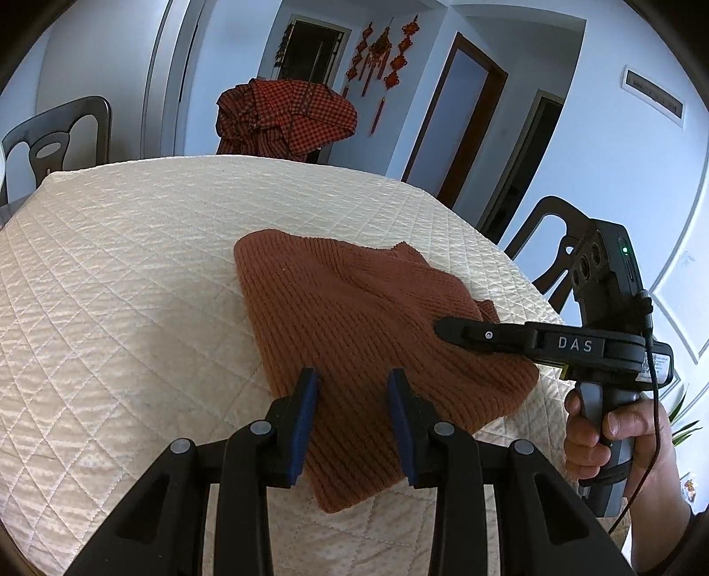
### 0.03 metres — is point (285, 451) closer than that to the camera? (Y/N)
N.

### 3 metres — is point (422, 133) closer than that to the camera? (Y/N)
Y.

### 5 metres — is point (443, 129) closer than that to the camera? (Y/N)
Y.

